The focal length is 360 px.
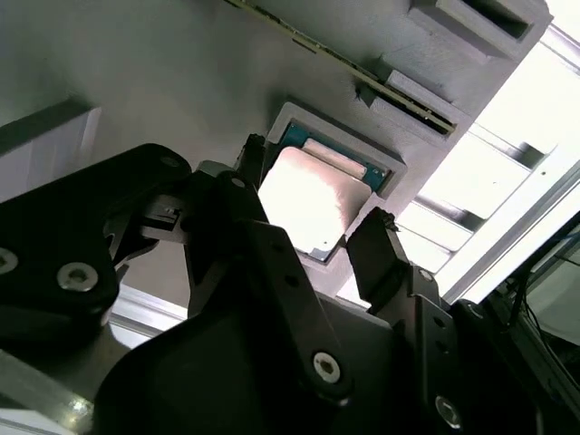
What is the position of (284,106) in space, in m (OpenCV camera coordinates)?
(-0.002, -0.042, 0.137)

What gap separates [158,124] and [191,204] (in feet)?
0.213

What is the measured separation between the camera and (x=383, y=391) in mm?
71

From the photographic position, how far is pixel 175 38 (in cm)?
13.7

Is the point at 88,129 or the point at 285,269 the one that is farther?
the point at 88,129

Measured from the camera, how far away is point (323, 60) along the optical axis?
13.9 cm

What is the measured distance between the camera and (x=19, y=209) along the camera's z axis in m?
0.071

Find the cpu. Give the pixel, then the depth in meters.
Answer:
(313, 204), 0.155 meters

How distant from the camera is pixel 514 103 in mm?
152

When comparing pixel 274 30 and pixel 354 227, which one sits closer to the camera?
pixel 274 30

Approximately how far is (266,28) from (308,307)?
108 mm

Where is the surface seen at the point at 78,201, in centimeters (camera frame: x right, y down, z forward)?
(-4.6, -0.3, 7.9)

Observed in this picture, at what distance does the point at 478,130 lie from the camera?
0.159 m

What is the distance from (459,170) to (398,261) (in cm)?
7.4

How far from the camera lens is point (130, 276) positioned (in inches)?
7.80

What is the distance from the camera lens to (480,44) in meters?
0.123

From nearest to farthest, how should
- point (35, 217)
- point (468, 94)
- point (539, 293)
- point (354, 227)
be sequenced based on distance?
1. point (35, 217)
2. point (468, 94)
3. point (354, 227)
4. point (539, 293)

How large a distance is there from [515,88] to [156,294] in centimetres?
20.5
